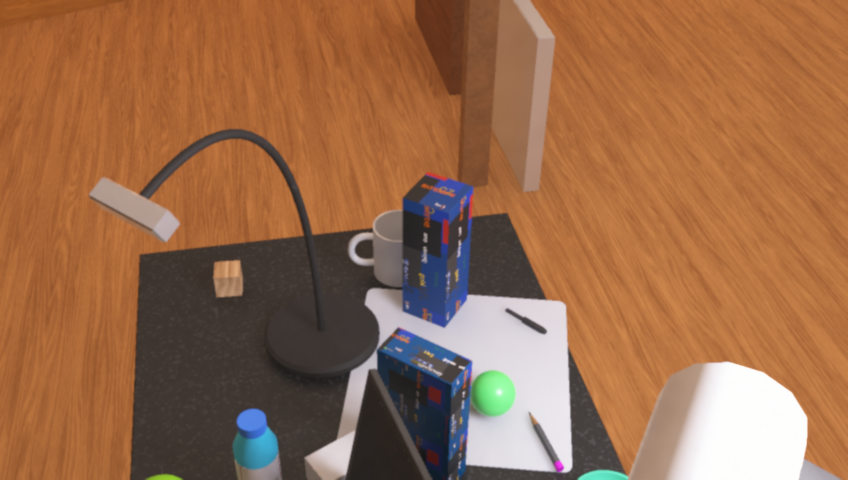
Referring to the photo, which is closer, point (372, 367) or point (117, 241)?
point (372, 367)

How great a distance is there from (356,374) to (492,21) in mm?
1685

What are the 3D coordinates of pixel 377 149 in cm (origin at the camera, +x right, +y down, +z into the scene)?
(-15.6, -30.3, 321.2)

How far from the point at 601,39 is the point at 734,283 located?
1509 mm

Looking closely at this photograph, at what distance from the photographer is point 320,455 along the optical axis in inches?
42.69

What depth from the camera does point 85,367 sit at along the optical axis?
240.8 cm

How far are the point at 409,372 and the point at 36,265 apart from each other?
6.652 ft

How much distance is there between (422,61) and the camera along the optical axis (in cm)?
370.4

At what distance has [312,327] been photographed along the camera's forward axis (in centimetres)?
127.5

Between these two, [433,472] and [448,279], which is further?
[448,279]

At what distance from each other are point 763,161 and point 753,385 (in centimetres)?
270.2

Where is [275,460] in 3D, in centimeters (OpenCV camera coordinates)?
(-16.0, 23.8, 103.4)

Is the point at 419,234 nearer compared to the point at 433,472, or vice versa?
the point at 433,472

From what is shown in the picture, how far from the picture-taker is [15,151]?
3172mm

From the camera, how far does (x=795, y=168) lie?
3.157 metres

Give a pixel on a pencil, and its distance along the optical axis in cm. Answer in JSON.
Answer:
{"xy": [546, 444], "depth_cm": 113.6}

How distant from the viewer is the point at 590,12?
4.069 meters

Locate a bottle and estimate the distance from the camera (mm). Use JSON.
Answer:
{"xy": [256, 448], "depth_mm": 1009}

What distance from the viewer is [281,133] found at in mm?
3282
